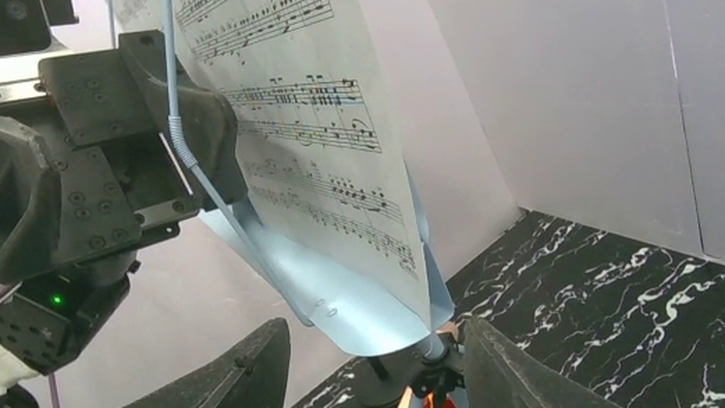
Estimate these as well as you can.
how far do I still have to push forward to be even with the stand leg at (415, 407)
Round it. It's 13 cm.
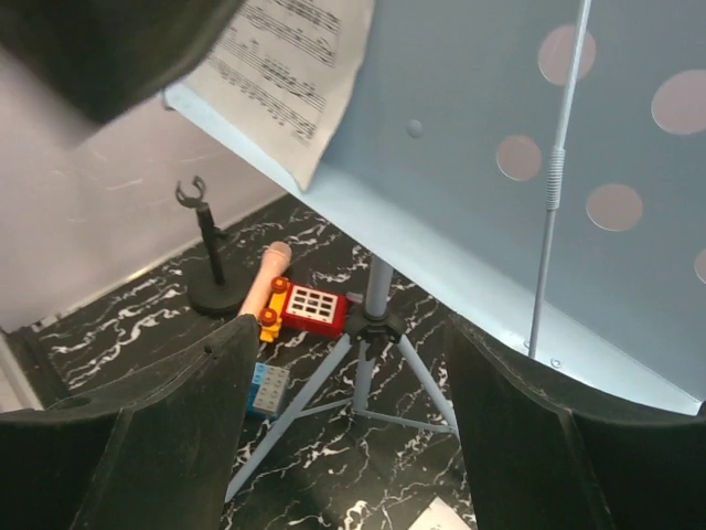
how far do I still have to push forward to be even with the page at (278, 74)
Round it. It's 17 cm.
